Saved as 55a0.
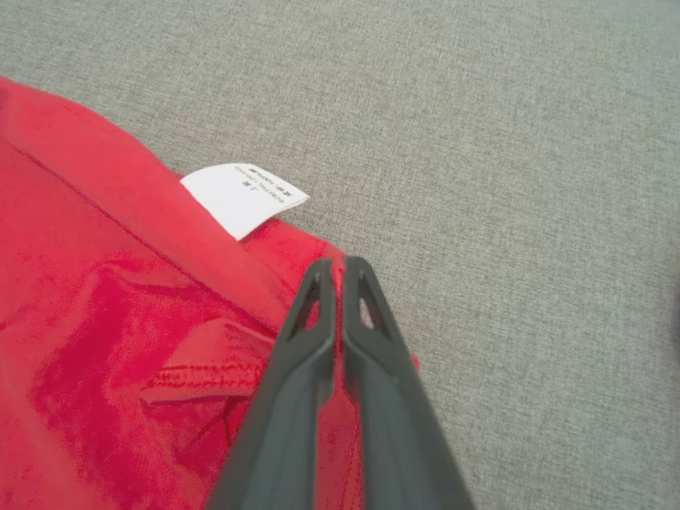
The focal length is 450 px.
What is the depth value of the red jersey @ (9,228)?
About 171 mm.
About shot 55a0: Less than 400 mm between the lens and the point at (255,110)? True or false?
True.
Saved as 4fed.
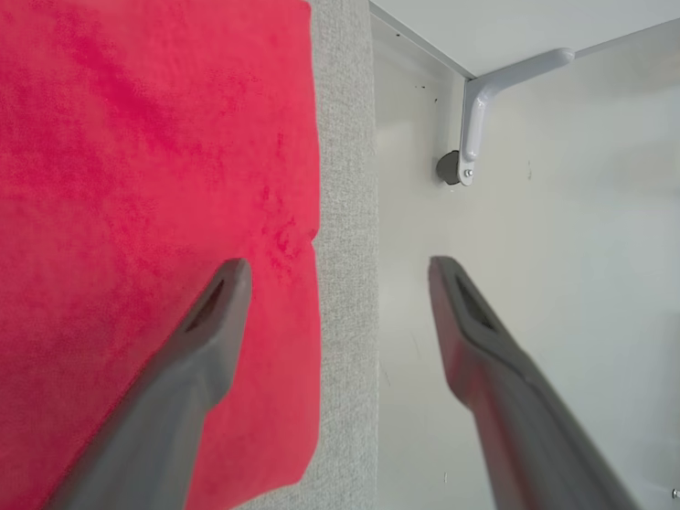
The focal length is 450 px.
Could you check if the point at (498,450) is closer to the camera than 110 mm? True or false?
True.
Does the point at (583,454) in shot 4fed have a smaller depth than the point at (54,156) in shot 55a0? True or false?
True.
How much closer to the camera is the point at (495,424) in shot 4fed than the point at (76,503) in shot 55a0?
72 mm.
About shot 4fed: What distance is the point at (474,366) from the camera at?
About 84 mm.
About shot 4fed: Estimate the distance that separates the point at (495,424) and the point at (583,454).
About 13 mm.
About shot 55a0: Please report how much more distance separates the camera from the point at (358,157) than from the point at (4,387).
About 43 mm.
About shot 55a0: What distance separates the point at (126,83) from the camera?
About 201 mm.
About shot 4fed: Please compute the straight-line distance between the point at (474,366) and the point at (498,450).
About 15 mm.
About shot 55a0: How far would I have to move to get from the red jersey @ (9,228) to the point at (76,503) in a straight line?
About 107 mm.
